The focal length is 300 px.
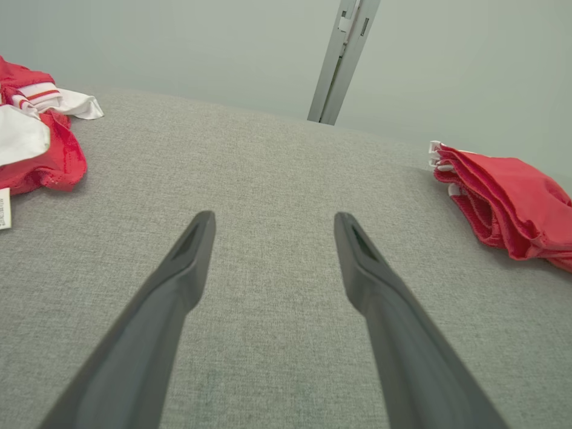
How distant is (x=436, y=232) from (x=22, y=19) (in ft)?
2.907

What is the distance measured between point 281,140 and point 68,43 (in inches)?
24.35

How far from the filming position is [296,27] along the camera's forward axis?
62.3cm

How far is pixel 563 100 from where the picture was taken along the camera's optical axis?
0.772m

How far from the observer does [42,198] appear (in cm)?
20.6

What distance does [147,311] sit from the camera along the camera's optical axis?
0.215 feet

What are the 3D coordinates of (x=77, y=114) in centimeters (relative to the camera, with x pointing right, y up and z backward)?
(-22.6, 10.9, -29.7)

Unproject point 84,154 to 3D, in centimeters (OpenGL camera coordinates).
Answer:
(-18.5, 5.5, -25.4)

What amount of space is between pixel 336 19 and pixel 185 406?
718 mm

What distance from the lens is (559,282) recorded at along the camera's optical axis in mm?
280

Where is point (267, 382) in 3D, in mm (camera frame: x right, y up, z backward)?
(-10, -92, -163)

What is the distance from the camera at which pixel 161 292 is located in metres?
0.070

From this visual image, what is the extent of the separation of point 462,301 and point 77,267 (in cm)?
27.5

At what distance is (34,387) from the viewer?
132 mm

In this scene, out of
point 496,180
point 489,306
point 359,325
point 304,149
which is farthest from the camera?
point 304,149

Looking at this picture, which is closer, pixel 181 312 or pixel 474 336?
pixel 181 312

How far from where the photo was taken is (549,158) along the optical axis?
0.883m

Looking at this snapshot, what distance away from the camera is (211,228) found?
96mm

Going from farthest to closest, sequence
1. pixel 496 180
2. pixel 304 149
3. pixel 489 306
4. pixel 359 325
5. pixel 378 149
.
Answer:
1. pixel 378 149
2. pixel 304 149
3. pixel 496 180
4. pixel 489 306
5. pixel 359 325

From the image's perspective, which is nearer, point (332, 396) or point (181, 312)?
point (181, 312)

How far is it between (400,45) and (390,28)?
0.046m

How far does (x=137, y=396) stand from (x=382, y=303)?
0.191ft

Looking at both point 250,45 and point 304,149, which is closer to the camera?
point 304,149
